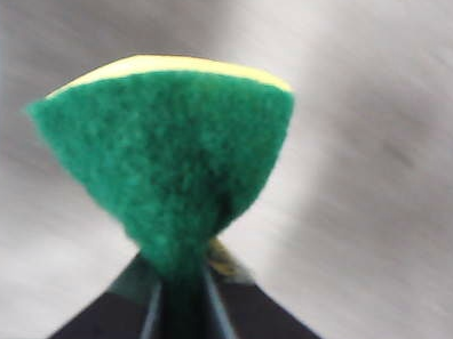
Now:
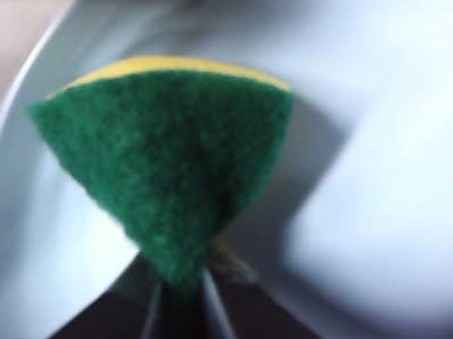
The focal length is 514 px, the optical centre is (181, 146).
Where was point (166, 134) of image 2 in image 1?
moved
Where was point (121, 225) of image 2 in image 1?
moved
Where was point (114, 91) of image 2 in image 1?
moved
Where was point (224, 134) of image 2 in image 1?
moved
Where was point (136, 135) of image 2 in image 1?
moved
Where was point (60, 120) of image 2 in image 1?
moved
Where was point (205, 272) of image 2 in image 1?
on the gripper
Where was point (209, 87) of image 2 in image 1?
moved
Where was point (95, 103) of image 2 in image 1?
moved
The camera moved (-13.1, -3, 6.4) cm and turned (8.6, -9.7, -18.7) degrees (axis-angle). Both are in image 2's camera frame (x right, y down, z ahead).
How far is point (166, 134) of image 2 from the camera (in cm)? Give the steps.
In image 1: it moved, so can't triangulate
Depth ≈ 10.6 cm
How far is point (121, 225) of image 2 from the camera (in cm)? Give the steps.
In image 1: it moved, so can't triangulate
Depth ≈ 11.2 cm
